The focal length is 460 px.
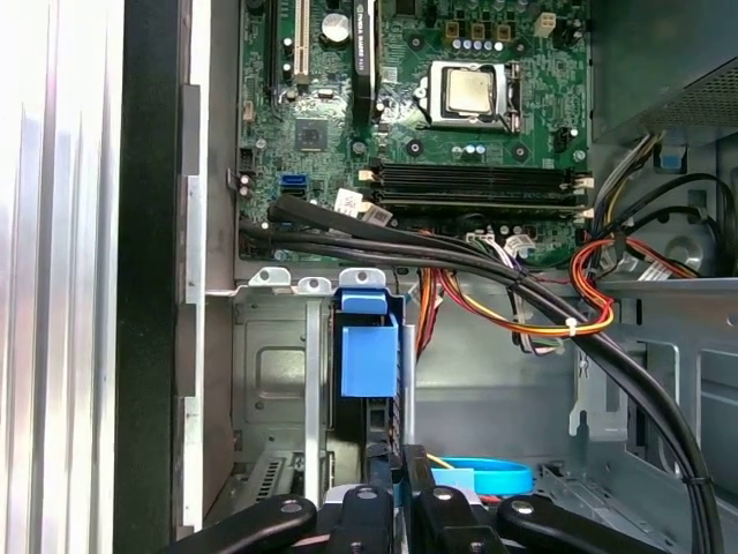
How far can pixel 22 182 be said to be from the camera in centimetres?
31.5

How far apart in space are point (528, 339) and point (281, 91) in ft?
0.752

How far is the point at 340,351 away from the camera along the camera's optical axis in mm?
171

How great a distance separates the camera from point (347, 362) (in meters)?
0.168

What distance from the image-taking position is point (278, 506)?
4.15 inches

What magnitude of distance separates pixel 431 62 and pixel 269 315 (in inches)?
8.24

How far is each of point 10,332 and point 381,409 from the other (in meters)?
0.289

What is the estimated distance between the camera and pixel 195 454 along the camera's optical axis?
156 mm

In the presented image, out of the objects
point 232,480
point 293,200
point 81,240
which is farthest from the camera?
point 81,240

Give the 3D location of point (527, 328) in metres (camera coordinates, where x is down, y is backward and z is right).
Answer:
(0.024, -0.238, 0.083)

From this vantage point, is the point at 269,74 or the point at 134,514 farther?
the point at 269,74

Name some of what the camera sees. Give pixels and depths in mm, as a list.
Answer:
- drive cage [271,380]: 319 mm
- motherboard [414,117]: 316 mm

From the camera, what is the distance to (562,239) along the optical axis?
0.323m

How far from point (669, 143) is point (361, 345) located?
0.303 meters

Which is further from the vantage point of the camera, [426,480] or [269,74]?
[269,74]

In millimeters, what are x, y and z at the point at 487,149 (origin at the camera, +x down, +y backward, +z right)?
(-93, -318, 82)

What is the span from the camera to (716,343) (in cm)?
21.1

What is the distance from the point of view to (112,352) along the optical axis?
315mm
